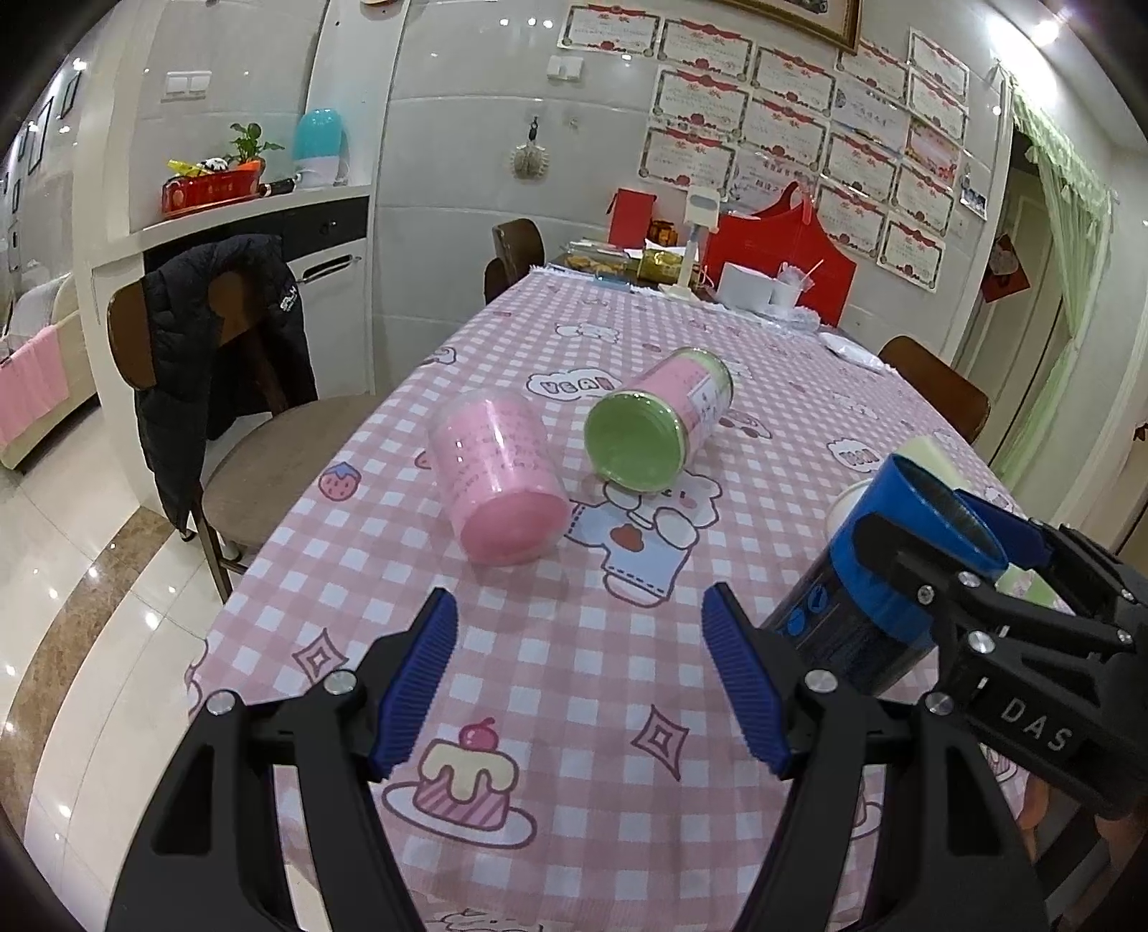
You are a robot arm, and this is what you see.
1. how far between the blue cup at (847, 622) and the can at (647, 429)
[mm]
about 158 mm
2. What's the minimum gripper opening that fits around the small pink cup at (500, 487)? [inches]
about 2.2 in
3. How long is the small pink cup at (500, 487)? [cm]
about 8.9 cm
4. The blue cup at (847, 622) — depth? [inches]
about 4.9 in
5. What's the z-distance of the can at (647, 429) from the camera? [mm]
about 252 mm
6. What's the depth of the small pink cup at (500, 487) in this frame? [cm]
about 18.7 cm
